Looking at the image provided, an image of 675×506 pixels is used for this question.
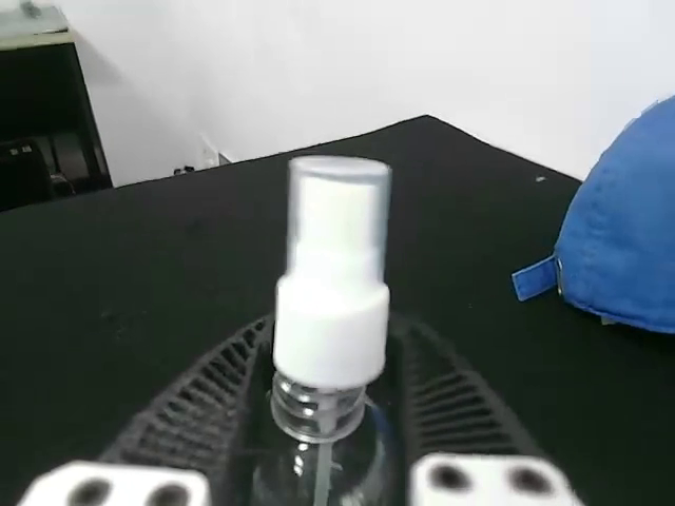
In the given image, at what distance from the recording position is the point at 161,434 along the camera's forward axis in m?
0.087

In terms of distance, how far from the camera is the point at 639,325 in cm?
25.2

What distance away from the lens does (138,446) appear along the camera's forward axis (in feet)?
0.277

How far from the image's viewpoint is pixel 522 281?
27.7cm

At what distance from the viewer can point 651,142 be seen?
0.806ft
